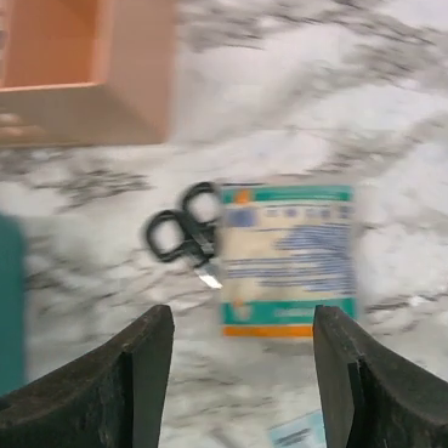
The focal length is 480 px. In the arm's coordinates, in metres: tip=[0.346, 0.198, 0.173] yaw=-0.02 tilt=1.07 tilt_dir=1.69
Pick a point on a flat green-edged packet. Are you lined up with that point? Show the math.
Flat green-edged packet: pixel (287, 255)
Where the gripper would land, going straight down: (301, 325)
Error right in the picture ≈ -0.007 m
Error up in the picture ≈ 0.039 m
Picture right, in the arm's axes = (cos(yaw), sin(yaw)) = (cos(-0.02), sin(-0.02)) = (1.000, -0.020)
Picture up, in the arm's axes = (-sin(yaw), cos(yaw)) = (0.020, 1.000)
Move = error right · picture right + error up · picture up = -0.007 · (1.000, -0.020) + 0.039 · (0.020, 1.000) = (-0.006, 0.039) m
Target = tip + move = (0.346, 0.198) + (-0.006, 0.039) = (0.340, 0.237) m
Distance to move = √((-0.006)² + 0.039²) = 0.039 m
Lined up (within 0.02 m)? 0.039 ≥ 0.02, so no
